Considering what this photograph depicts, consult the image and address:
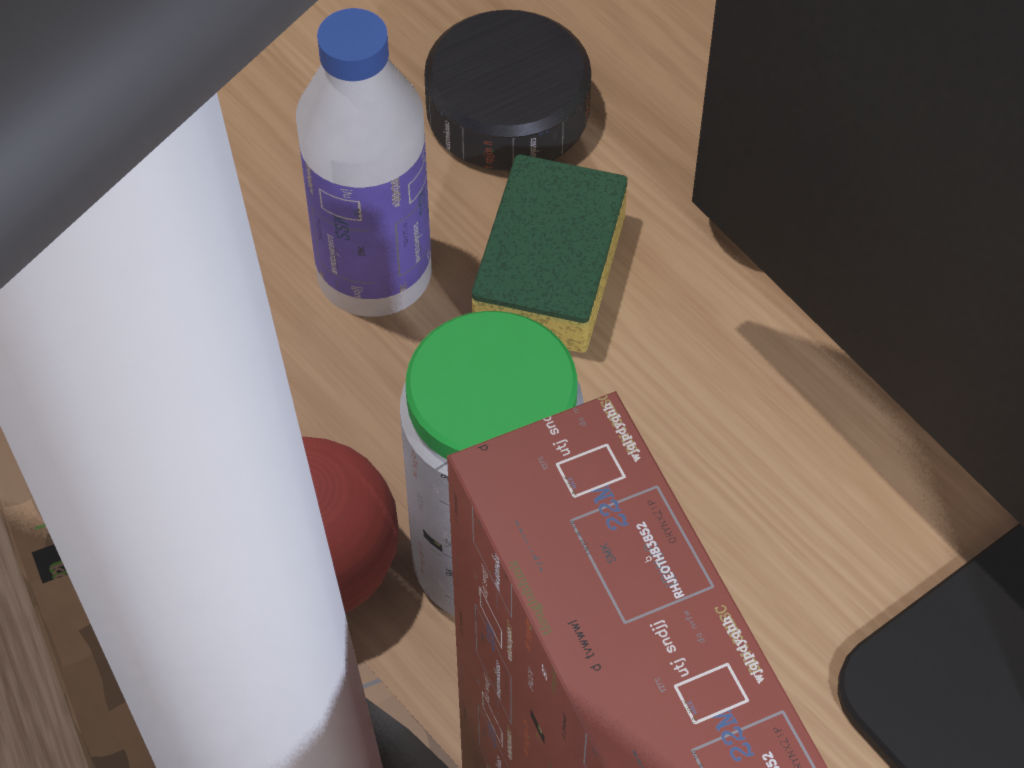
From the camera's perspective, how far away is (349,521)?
0.882 meters

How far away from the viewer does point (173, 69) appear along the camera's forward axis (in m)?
0.389

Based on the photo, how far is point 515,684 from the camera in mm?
668

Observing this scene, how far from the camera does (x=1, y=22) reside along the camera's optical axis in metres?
0.359

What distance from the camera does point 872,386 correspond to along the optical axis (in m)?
1.000

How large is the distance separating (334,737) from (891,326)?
1.088 feet

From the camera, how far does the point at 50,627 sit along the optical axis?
0.931 m

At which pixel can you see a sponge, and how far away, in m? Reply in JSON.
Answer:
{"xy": [552, 246], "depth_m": 1.004}

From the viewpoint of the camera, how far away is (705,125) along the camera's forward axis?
35.49 inches

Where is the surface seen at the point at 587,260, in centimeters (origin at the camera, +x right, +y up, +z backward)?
(3.6, 5.9, -100.0)

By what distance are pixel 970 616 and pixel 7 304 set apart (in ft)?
1.925

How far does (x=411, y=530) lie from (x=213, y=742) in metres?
0.304

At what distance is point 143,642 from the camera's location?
1.844ft

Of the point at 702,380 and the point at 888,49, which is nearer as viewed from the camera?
the point at 888,49

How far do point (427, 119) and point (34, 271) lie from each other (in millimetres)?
674

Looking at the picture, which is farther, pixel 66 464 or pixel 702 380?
pixel 702 380

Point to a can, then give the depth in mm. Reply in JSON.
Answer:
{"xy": [507, 88], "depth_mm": 1054}

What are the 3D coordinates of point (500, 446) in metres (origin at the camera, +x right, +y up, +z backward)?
(-0.004, -0.019, -0.640)
